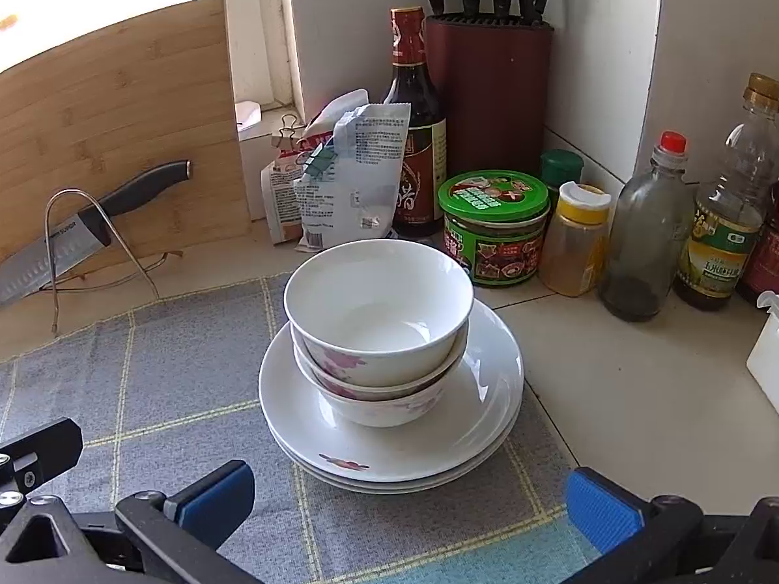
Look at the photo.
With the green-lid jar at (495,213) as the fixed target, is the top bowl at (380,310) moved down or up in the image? up
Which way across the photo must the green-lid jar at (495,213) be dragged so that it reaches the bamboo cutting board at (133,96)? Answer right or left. left
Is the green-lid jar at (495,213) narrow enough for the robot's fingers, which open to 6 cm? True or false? false
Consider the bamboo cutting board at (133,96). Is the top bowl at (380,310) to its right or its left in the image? right
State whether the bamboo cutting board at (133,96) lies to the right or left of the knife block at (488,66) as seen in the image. left
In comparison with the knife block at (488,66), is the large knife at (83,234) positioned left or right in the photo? left
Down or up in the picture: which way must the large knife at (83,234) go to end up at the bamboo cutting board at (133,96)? up
